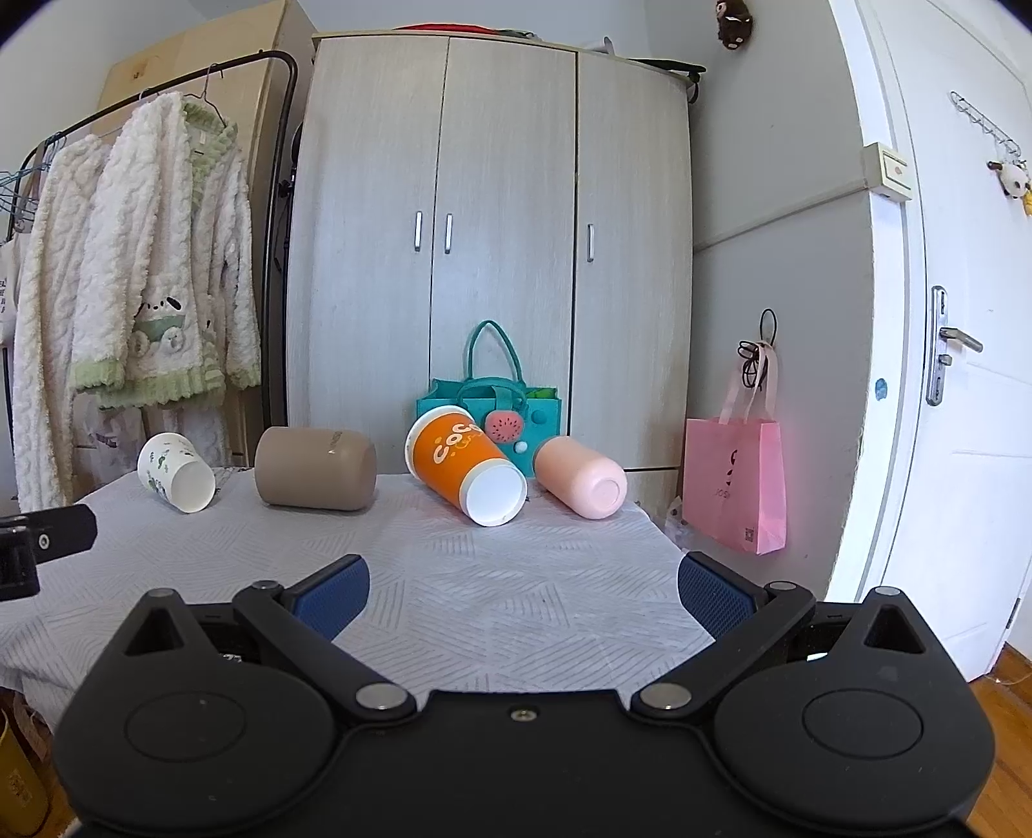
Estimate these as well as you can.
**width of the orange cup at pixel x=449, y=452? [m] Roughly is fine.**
About 0.07 meters across.

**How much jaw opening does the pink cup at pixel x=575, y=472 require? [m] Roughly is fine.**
0.06 meters

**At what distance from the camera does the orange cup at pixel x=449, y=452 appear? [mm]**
Approximately 441 millimeters.

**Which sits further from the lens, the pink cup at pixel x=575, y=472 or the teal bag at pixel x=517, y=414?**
The teal bag, I'd say.

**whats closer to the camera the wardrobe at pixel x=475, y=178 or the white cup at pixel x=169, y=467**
The white cup is nearer the lens.

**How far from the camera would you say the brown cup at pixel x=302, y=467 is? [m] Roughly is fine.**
Looks like 0.40 meters.

